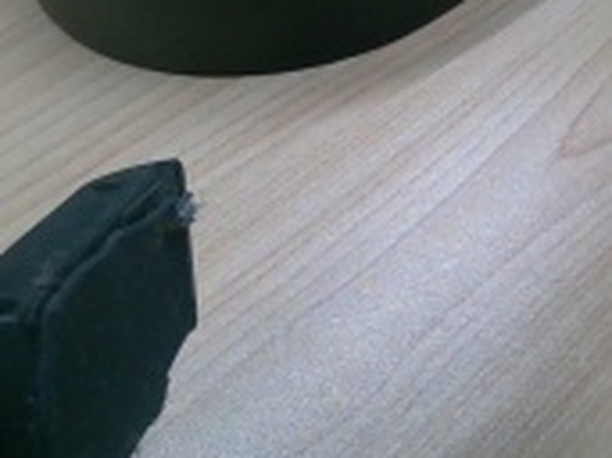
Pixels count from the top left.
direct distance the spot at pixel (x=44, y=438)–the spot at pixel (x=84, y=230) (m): 0.02
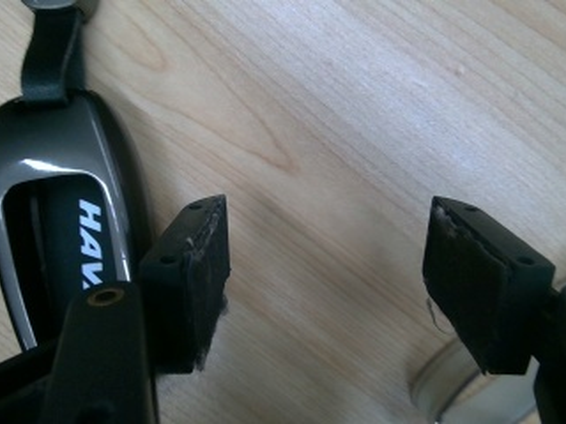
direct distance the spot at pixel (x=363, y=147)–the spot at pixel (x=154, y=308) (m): 0.08
